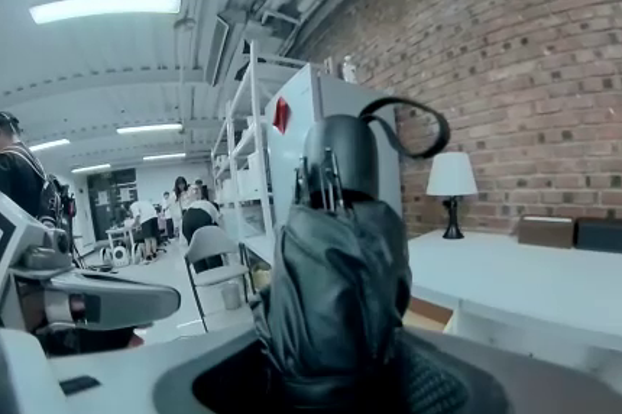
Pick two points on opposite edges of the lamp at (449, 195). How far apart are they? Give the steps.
Physical size ≈ 16.3 cm
Endpoints: (428, 195), (469, 195)
Apparent size = 469 - 428 = 41 px
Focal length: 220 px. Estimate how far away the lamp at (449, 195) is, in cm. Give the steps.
Distance from the camera = focal length · physical size / apparent size = 220 · 16.3 / 41 = 87.5 cm
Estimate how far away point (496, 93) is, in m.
0.753
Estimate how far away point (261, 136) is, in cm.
122.5
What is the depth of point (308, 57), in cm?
186.7
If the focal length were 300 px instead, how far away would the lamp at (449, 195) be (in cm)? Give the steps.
Distance from the camera = focal length · physical size / apparent size = 300 · 16.3 / 41 = 119.3 cm
